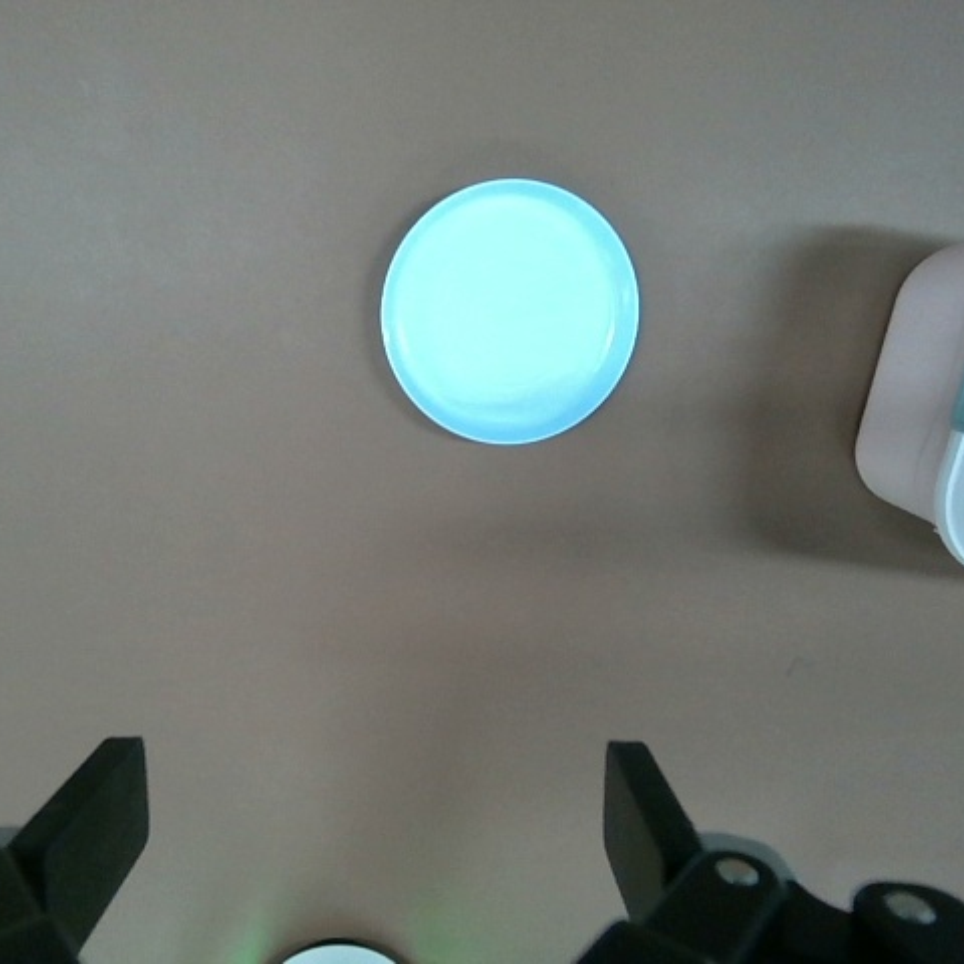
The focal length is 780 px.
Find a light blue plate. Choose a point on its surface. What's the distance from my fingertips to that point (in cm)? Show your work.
Where the fingertips would meet: at (375, 784), depth ≈ 16.4 cm
Light blue plate: at (509, 292), depth ≈ 56.8 cm
Ahead = object depth - fingertip depth = 56.8 - 16.4 = 40.4 cm
Right of the fingertips ≈ 7.2 cm
Down from the fingertips ≈ -20.7 cm
Distance = √(ahead² + right² + down²) = √(40.4² + 7.2² + (-20.7)²) = 46.0 cm
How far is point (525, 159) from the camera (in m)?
0.551
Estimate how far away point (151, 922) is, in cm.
67.1
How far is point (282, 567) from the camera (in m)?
0.607
